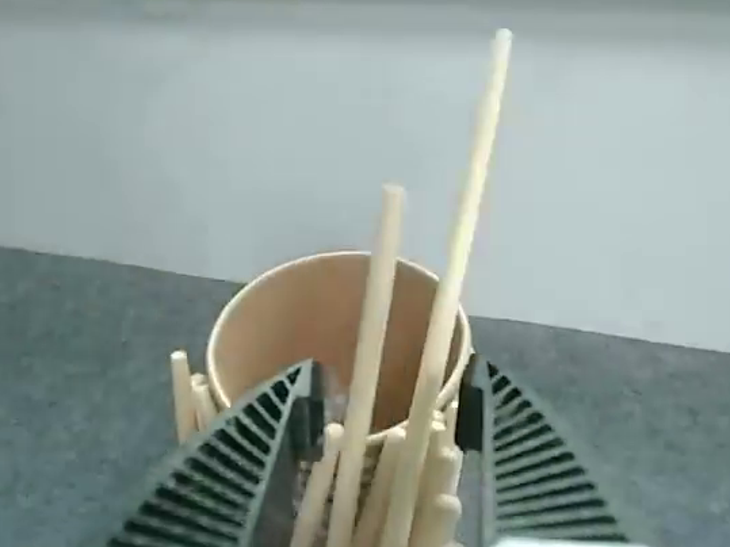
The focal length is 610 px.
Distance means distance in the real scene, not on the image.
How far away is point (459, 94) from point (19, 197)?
41.1cm

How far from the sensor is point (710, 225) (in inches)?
14.65

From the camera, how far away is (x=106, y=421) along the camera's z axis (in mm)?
393

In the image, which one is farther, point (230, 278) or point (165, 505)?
point (230, 278)

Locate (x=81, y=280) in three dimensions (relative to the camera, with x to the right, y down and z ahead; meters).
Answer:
(-0.241, 0.006, 0.528)

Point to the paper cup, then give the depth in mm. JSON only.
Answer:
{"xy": [318, 303], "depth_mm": 210}

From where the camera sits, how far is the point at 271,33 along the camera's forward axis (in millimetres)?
395

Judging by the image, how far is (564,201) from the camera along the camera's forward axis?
39.4cm

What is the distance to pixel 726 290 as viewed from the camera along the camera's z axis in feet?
1.28

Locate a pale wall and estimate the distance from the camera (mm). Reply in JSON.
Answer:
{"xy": [332, 107], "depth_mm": 410}

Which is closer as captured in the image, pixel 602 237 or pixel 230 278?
pixel 602 237

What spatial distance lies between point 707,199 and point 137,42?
0.39m

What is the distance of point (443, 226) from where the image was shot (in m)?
0.43

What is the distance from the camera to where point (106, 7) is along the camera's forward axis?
0.42 metres

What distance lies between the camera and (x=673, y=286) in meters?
0.40

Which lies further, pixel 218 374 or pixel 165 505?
pixel 218 374

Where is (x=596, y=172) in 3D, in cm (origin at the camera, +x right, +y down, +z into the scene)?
(14.4, -6.3, 37.7)

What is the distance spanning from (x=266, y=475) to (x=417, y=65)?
0.33 metres

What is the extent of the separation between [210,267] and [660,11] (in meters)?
0.38
